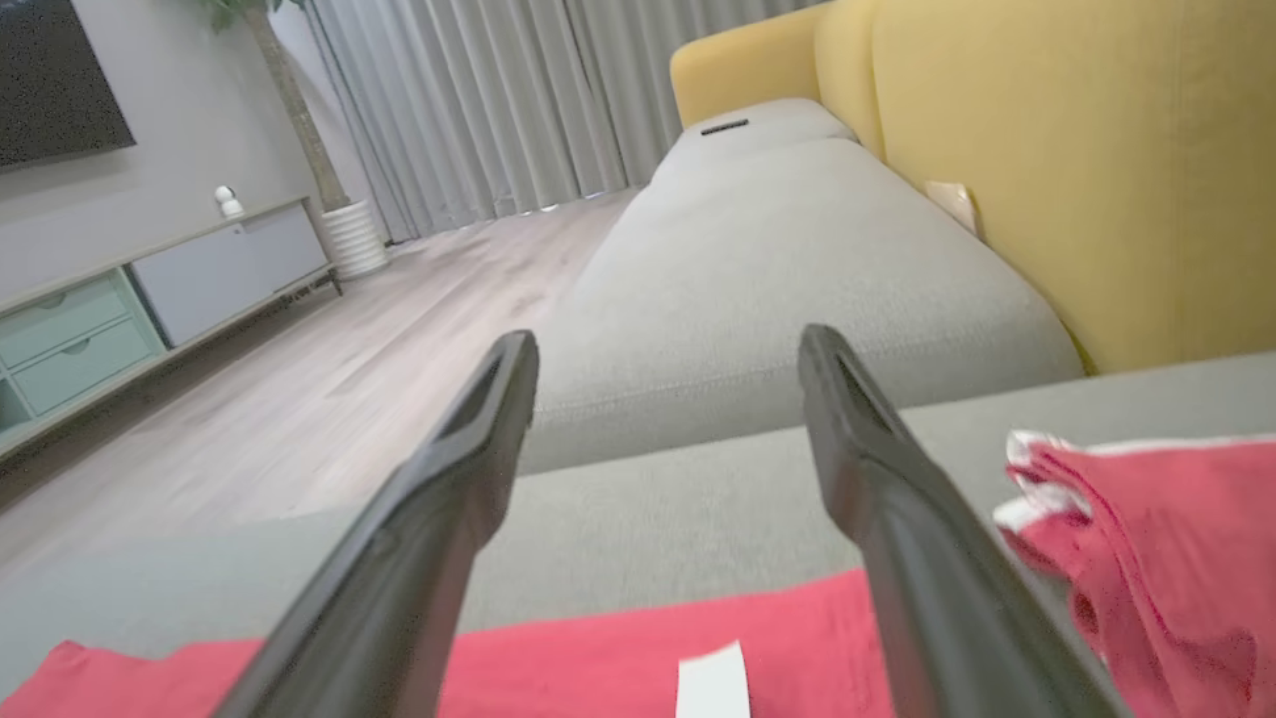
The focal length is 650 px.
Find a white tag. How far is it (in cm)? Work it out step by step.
Location: (719, 667)
Endpoints: (678, 679), (745, 679)
Span in pixels = 745 - 678 = 67 px
True span ≈ 2.5 cm
Distance = focal length * true span / span in pixels = 650 * 2.5 / 67 = 24.3 cm
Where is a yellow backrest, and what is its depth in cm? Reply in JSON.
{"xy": [1187, 62], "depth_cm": 41.9}
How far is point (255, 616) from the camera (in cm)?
37.4
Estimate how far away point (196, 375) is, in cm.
244.3
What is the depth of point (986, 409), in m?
0.402
